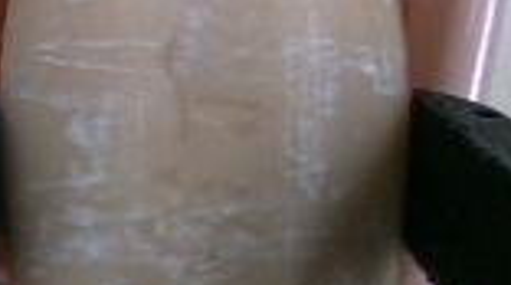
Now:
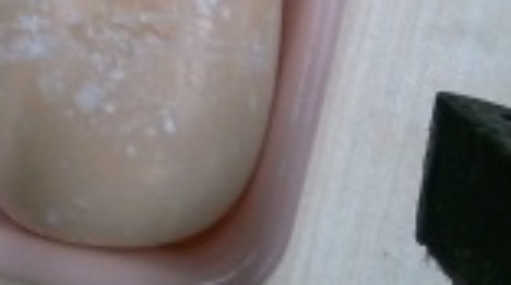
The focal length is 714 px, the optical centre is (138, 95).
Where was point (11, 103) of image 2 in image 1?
out of view
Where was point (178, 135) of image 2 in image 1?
out of view
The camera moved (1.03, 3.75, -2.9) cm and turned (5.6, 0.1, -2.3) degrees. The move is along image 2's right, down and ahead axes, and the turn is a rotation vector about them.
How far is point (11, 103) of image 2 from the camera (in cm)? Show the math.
Same point in image 1: out of view, so can't triangulate
Depth: about 12.2 cm
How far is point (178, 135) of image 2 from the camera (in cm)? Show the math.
Same point in image 1: out of view, so can't triangulate
Depth: about 12.1 cm
